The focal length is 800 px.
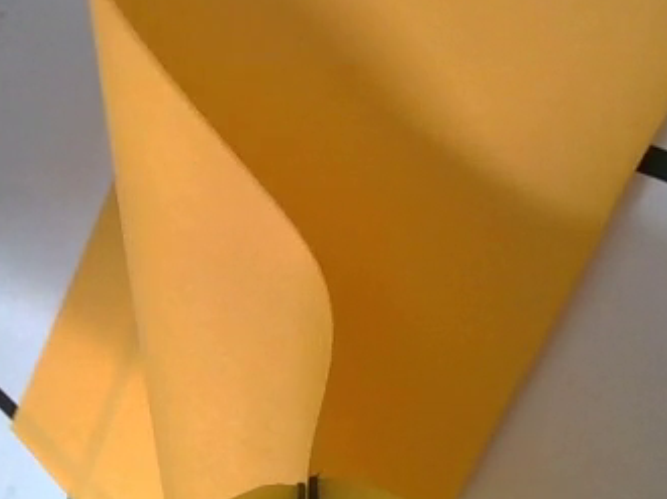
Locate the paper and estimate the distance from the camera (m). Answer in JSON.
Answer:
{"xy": [455, 45], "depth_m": 0.122}

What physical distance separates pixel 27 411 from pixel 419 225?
0.345 ft

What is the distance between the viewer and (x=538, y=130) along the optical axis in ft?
0.381

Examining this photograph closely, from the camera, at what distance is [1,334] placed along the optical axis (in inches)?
7.23

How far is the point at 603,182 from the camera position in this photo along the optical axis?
0.112 m

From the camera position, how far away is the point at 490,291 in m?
0.119

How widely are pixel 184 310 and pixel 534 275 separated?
0.050m

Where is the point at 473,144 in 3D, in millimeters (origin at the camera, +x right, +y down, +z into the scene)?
(21, -16, 120)

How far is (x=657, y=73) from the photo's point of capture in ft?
0.358

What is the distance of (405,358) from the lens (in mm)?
123

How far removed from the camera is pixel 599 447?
0.364 ft

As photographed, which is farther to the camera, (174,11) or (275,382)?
(174,11)

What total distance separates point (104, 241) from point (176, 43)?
47mm

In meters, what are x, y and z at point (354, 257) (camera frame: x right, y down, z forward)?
(0.003, 0.001, 0.127)

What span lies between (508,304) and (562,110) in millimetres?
29

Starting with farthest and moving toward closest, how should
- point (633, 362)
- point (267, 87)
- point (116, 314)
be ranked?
point (116, 314)
point (267, 87)
point (633, 362)

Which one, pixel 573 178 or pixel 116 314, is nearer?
pixel 573 178

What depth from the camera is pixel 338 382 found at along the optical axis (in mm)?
126
